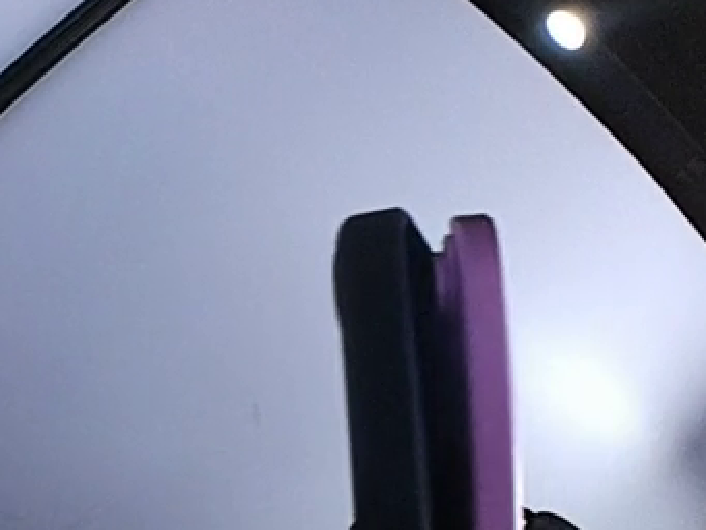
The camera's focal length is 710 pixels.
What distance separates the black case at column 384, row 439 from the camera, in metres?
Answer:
0.105 m
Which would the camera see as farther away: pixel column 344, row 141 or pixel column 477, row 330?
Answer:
Pixel column 344, row 141
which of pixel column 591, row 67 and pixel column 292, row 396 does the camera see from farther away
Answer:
Pixel column 591, row 67
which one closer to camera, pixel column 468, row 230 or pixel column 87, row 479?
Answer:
Pixel column 468, row 230
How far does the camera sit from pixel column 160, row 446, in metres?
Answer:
0.738 m
